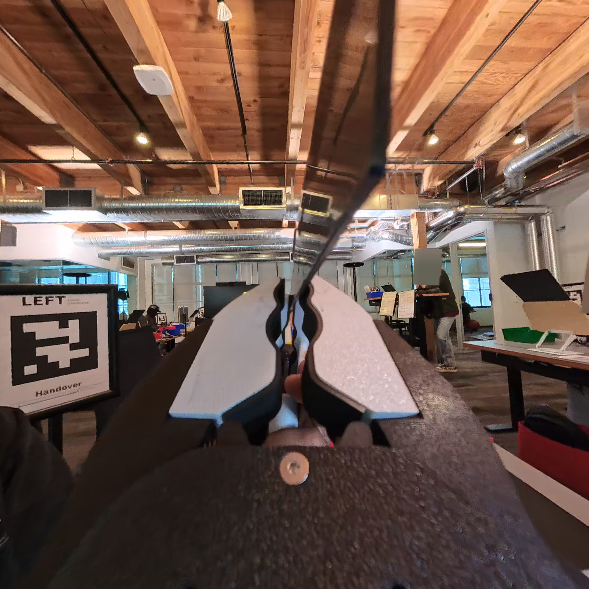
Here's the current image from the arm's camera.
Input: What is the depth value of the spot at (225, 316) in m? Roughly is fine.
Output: Roughly 0.1 m.
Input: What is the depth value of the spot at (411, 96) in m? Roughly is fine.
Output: Roughly 2.6 m.
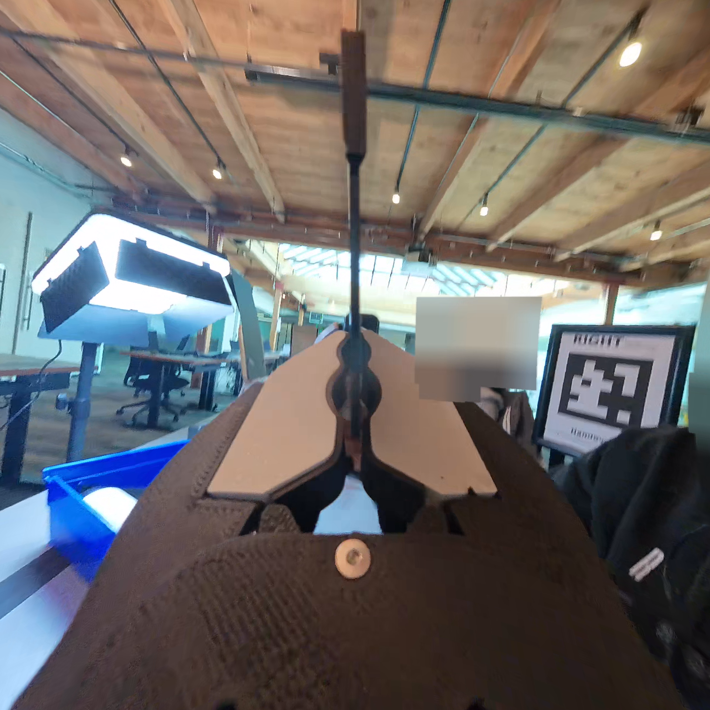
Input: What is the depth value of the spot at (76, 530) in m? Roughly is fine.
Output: Roughly 0.4 m.
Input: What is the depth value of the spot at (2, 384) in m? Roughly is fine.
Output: Roughly 1.4 m.
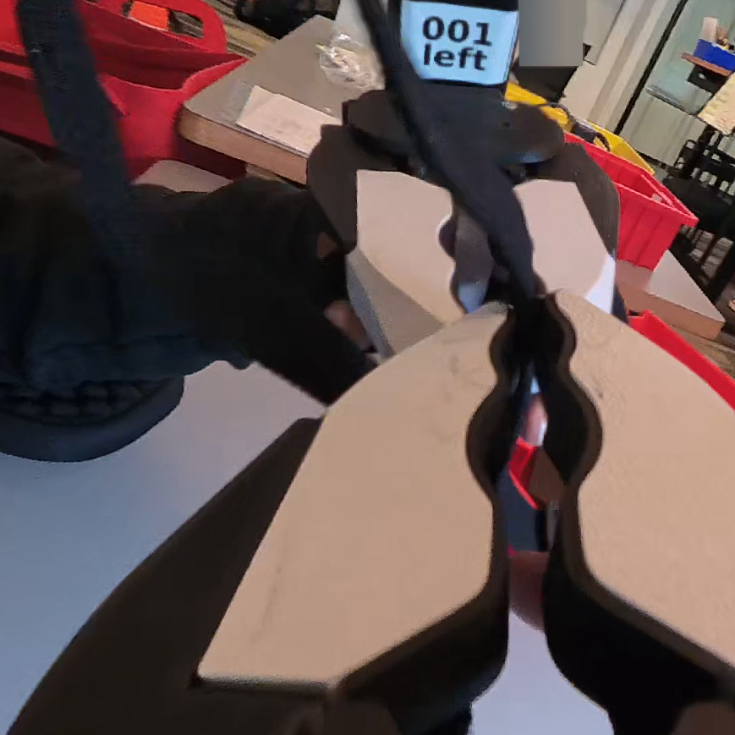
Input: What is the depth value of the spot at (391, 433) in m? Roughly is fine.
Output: Roughly 0.1 m.
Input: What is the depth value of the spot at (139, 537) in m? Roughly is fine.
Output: Roughly 0.4 m.
